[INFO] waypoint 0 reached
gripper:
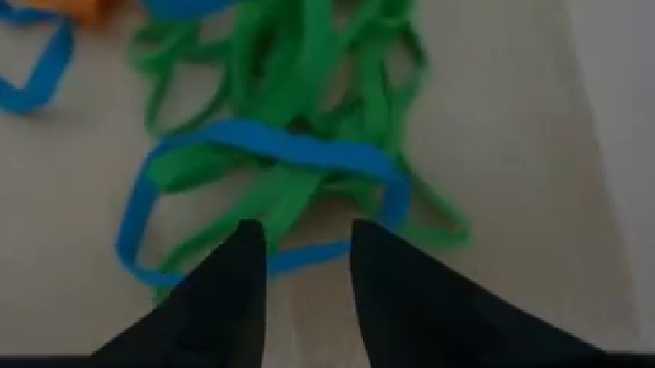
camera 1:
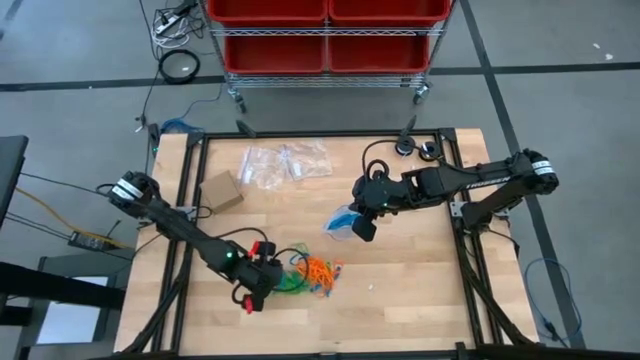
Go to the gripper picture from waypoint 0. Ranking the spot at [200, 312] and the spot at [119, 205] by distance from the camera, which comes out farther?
spot at [119, 205]
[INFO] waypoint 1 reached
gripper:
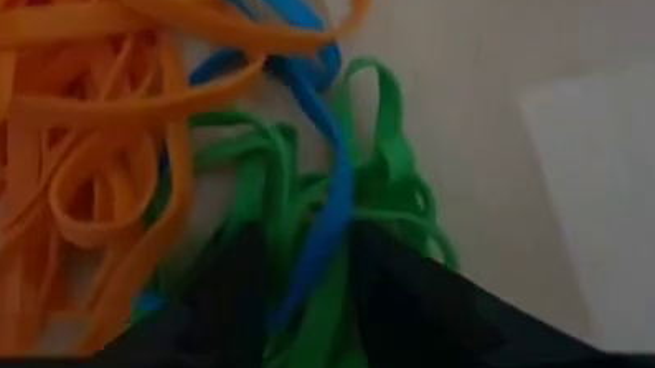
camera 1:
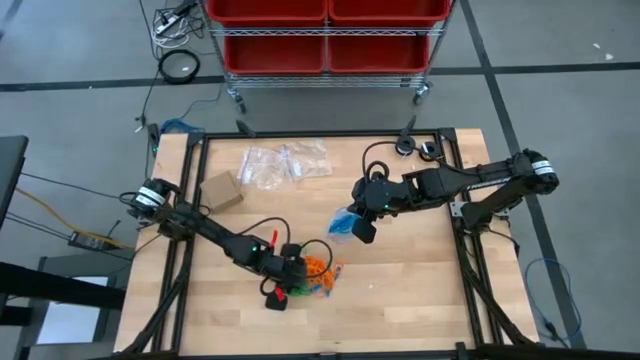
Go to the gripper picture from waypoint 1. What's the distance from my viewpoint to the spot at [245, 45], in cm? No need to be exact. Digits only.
11
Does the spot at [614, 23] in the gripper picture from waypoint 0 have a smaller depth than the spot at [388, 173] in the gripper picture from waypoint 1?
No.
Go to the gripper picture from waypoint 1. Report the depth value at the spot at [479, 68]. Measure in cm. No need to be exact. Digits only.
15
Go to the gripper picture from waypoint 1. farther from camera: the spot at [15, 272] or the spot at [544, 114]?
spot at [544, 114]
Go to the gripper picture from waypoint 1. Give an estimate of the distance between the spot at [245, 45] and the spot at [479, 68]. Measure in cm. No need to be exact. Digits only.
7
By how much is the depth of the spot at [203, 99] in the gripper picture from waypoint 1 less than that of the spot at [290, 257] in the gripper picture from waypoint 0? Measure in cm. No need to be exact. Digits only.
4
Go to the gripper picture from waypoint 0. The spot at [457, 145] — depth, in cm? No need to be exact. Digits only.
15
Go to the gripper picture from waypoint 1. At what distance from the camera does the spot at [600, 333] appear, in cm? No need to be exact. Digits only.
14
